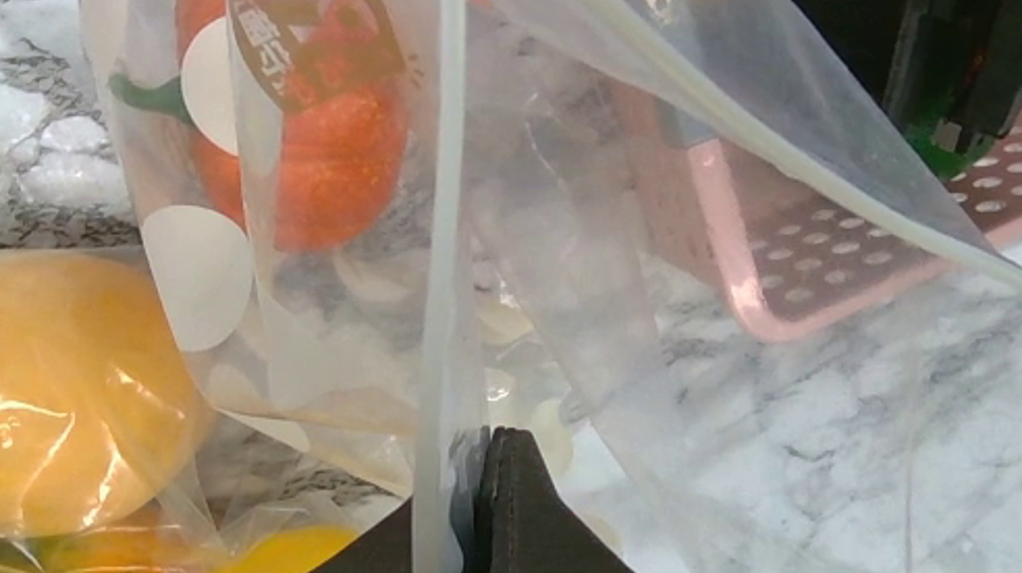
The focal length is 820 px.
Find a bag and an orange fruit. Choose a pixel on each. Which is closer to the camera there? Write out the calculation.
Bag: at (969, 443), depth ≈ 38.6 cm
Orange fruit: at (92, 418), depth ≈ 19.5 cm
Compare the depths: 19.5 < 38.6
Closer: orange fruit
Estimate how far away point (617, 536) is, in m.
0.340
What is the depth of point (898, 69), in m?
0.191
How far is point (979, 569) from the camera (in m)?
0.412
